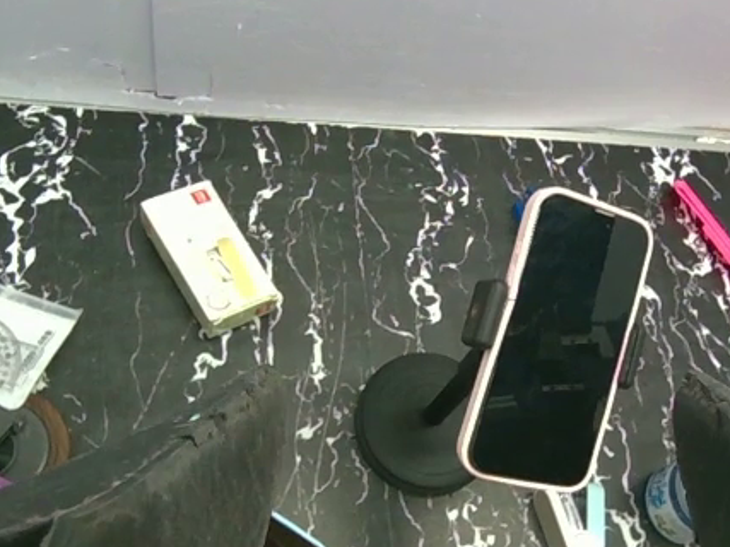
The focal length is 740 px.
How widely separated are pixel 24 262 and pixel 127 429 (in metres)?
0.150

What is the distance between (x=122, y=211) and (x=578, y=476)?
1.367 ft

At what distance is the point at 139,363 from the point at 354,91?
30.5 cm

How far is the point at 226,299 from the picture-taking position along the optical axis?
558 millimetres

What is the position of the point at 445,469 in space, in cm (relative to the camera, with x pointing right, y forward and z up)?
(6.1, 54.5, -14.6)

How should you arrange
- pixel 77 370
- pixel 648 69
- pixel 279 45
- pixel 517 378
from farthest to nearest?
pixel 648 69 → pixel 279 45 → pixel 77 370 → pixel 517 378

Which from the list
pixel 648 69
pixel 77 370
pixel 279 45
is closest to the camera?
pixel 77 370

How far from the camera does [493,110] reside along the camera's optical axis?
0.730 meters

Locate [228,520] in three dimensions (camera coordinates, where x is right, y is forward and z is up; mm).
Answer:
(-21, 119, -39)

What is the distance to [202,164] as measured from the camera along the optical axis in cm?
65.3

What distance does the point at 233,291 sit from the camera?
1.847 feet

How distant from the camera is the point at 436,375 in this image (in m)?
0.580

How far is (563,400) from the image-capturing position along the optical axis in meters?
0.368

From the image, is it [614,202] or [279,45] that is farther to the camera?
[614,202]

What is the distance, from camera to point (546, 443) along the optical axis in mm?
367

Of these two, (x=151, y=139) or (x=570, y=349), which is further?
(x=151, y=139)

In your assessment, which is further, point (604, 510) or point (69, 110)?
point (69, 110)

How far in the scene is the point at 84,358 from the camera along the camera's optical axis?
0.558m

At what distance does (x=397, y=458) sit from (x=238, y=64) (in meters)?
0.352

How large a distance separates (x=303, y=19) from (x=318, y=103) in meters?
0.097

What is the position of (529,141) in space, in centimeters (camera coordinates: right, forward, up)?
(16.8, 73.8, 13.4)

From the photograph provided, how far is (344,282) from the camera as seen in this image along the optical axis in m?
0.623

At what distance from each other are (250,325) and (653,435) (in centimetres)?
34.9
